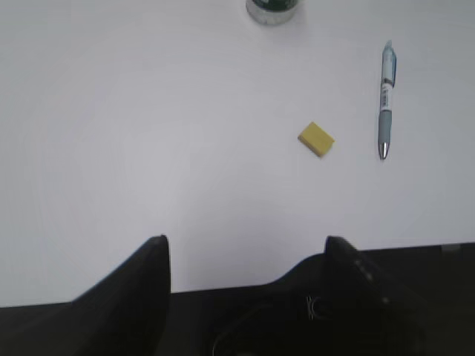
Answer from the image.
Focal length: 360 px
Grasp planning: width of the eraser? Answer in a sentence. Edge to edge, the eraser spans 0.032 m.
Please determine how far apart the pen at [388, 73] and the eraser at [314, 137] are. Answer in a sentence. Going straight from the pen at [388, 73] to the eraser at [314, 137] covers 0.120 m.
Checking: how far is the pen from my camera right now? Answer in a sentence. The photo places the pen at a depth of 0.408 m.
